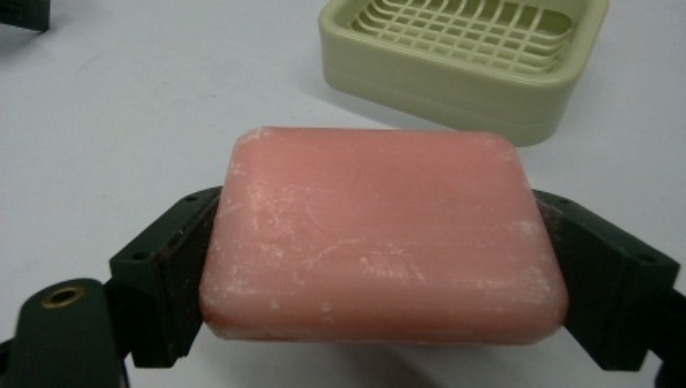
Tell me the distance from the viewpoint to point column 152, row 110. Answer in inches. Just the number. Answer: 7.9
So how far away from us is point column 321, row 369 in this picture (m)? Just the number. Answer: 0.119
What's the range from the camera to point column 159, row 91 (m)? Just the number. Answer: 0.209
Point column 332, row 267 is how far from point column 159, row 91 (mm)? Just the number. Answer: 193
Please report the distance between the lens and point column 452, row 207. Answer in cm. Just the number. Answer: 7.6
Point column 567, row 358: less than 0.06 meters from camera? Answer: no
